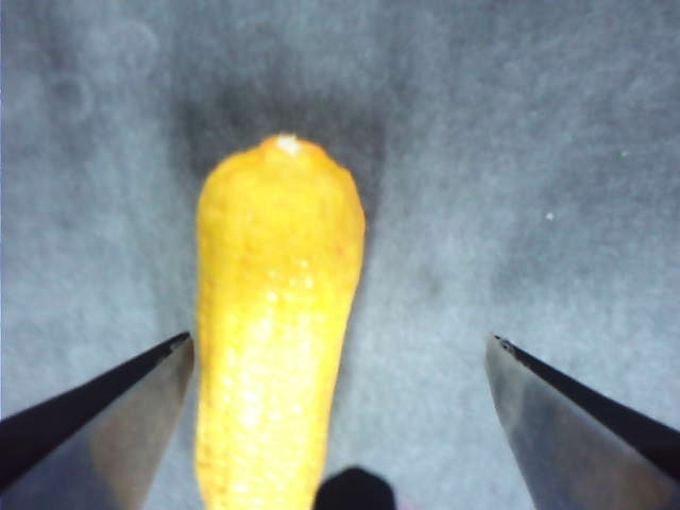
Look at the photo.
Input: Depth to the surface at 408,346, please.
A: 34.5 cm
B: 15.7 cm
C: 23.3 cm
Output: B
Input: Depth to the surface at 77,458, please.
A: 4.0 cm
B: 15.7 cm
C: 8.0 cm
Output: C
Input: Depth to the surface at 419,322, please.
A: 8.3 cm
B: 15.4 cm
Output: B
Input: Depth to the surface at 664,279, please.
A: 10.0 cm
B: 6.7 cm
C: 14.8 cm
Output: C
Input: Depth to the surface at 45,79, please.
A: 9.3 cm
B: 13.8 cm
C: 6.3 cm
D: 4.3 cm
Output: B
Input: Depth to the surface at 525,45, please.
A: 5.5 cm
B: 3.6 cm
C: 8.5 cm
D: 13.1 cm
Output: D
